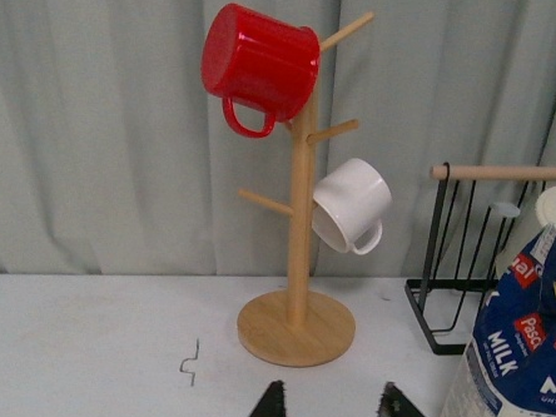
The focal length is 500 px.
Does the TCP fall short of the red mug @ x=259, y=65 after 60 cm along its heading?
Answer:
No.
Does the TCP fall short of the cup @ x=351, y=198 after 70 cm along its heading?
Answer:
No.
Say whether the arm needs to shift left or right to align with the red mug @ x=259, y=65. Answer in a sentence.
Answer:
To reach the red mug @ x=259, y=65, the hand has to go left.
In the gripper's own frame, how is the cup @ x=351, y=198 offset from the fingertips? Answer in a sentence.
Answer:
The TCP reaches the cup @ x=351, y=198 after a tool-frame translation of 0.060 m right, 0.097 m down and 0.364 m forward.
